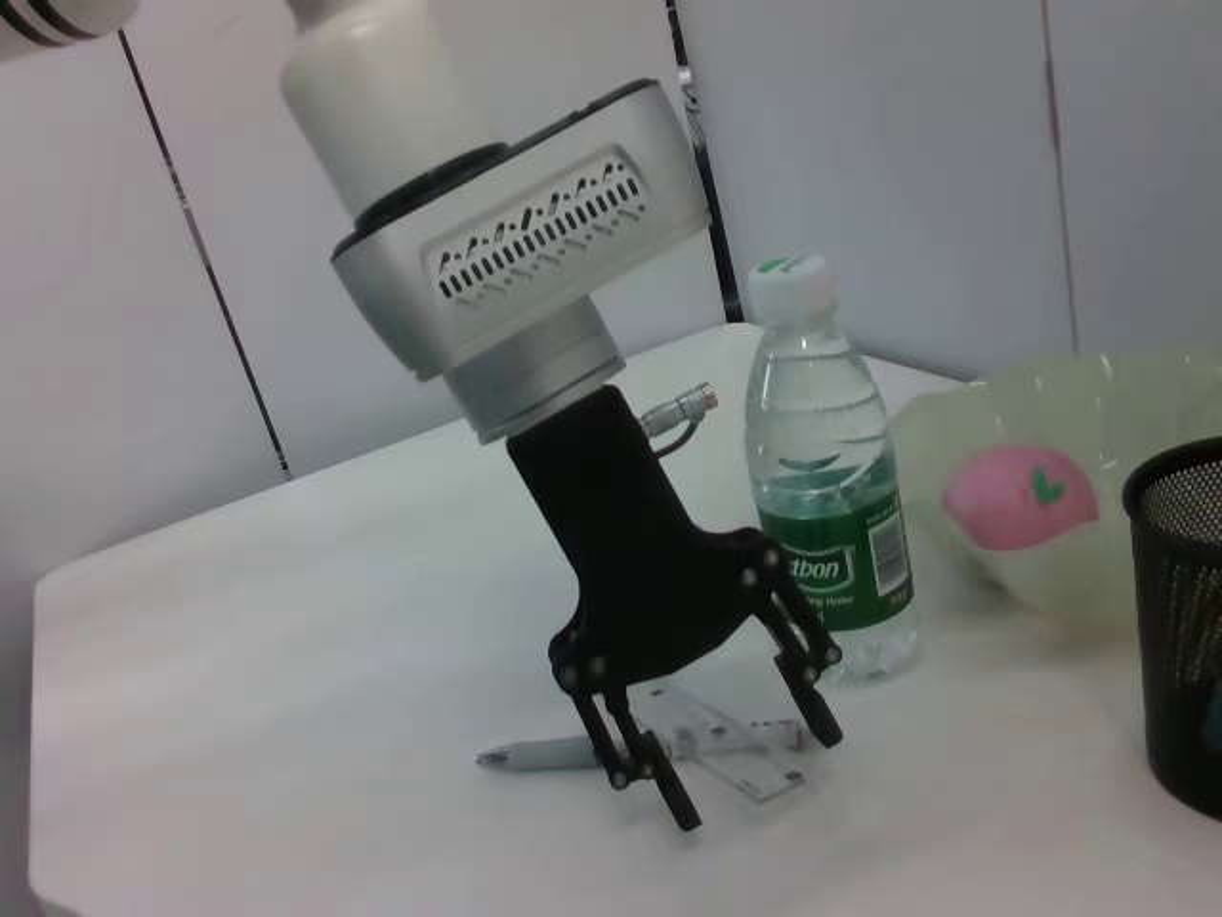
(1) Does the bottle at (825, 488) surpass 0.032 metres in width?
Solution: Yes
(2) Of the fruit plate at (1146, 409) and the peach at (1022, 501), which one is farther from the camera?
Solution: The fruit plate
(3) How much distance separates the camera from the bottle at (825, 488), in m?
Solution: 0.456 metres
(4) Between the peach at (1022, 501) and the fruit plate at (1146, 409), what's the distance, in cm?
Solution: 14.1 centimetres
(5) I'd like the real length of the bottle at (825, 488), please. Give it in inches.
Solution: 7.2 inches
